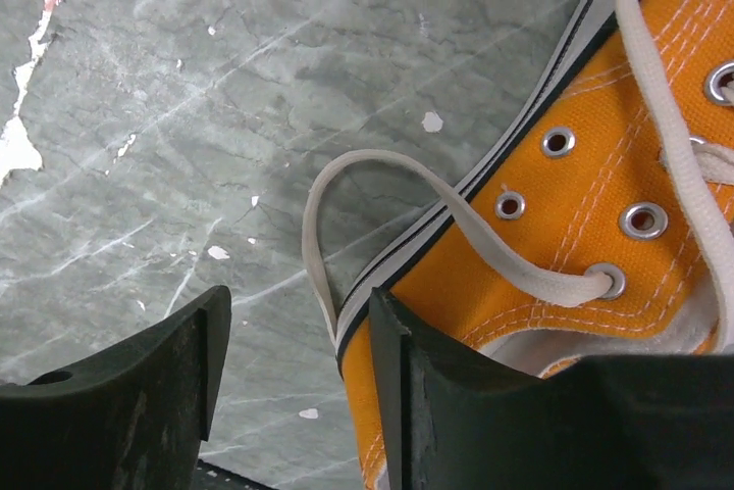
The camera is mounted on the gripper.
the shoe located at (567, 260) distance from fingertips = 8.0 cm
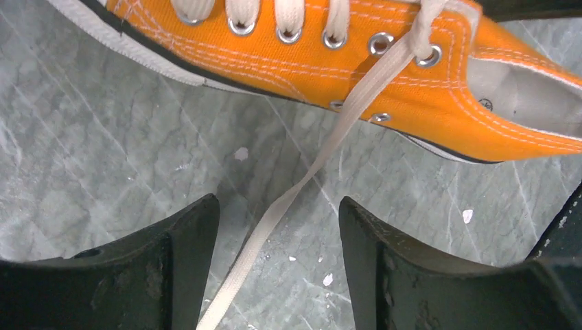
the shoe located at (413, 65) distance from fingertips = 8.6 cm
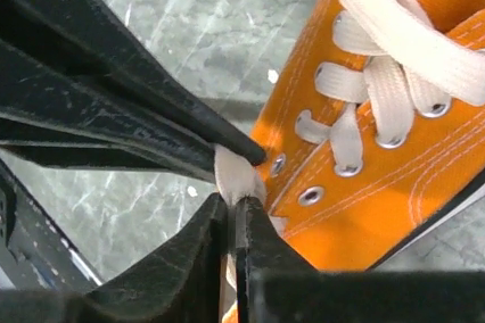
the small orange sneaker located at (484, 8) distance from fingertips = 8.8 cm
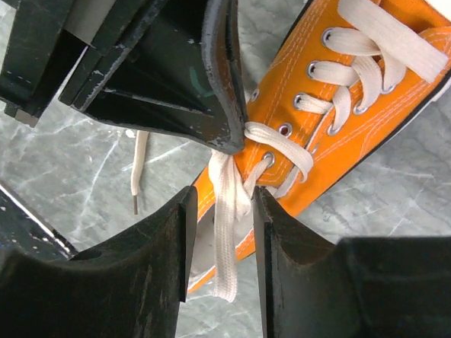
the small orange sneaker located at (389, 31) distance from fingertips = 10.0 cm
